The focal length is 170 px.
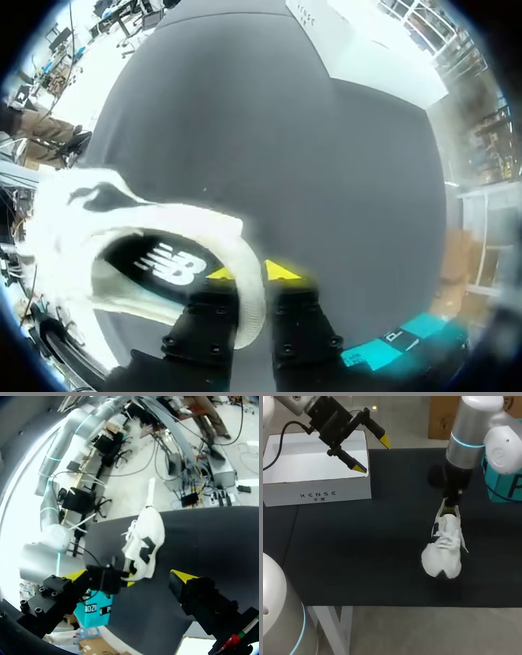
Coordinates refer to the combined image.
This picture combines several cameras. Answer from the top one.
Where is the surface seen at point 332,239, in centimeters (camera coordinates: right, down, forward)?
(8.7, 4.6, 17.9)

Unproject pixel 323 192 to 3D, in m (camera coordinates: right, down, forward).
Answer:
(0.076, -0.006, 0.184)

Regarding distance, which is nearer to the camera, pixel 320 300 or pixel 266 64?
pixel 320 300

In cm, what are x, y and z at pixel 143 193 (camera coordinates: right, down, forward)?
(-13.8, -0.5, 17.9)

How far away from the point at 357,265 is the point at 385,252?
0.053 meters

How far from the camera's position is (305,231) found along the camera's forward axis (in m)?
0.180

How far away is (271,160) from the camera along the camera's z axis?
0.187m

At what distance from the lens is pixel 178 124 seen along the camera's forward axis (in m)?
0.190

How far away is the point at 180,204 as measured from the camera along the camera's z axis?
0.179 meters

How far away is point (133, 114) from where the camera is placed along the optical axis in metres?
0.192

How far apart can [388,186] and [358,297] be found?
156 mm

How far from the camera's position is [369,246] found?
17.9 centimetres

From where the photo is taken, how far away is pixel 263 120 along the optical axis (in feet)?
0.629

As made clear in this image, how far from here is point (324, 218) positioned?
18.1 centimetres

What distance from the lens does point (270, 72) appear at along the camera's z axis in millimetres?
202

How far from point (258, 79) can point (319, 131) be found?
0.368ft

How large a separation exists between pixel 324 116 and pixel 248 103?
0.101 meters

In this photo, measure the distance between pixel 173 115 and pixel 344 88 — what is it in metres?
0.256

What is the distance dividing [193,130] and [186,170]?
0.171ft

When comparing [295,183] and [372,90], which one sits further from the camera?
[372,90]
